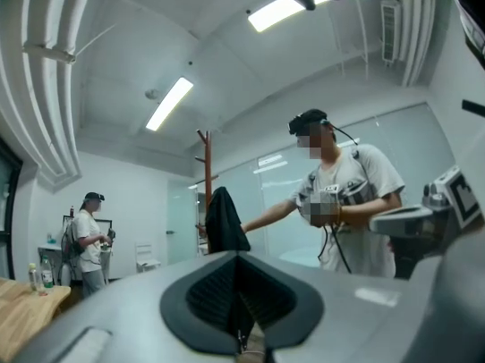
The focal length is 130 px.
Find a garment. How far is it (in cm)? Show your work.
Pixel: (224, 223)
Opposite edges: (205, 228), (238, 217)
Size in the image = √((238 - 205)² + (228 - 217)²) = 35 px
Physical size ≈ 16.2 cm
Distance from the camera = focal length · physical size / size in the image = 130 · 16.2 / 35 = 60.2 cm
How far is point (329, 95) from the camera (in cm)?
185.6
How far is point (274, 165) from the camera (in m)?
2.473
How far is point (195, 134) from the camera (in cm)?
337.2
